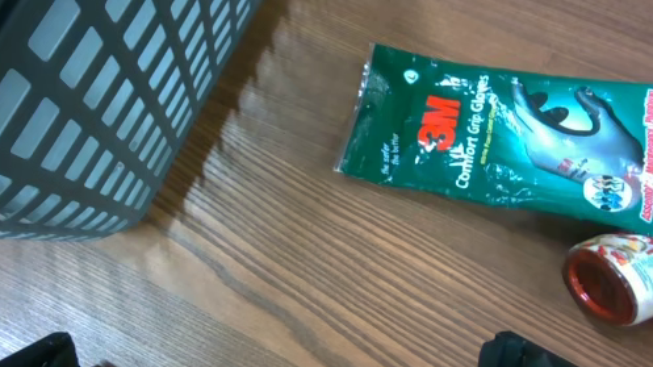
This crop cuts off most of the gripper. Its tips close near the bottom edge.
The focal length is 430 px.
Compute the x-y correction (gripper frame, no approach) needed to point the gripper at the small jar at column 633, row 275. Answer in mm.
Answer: To line the gripper up with the small jar at column 633, row 275 in its own frame, it should move 246 millimeters to the right and 102 millimeters down.
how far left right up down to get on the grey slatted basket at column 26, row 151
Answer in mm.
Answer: Move the gripper 109 millimeters to the left and 14 millimeters up.
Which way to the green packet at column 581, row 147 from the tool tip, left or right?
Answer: Right, as far as I can tell.
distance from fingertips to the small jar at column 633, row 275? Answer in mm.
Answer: Around 319 millimeters, I'd say.
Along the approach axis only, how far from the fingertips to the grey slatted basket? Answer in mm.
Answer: 99 millimeters.
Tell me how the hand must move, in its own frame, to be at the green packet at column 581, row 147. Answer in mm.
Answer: In the end effector's frame, the offset from the fingertips to the green packet at column 581, row 147 is 239 millimeters to the right, 36 millimeters down and 257 millimeters forward.
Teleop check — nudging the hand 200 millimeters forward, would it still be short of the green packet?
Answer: Yep.
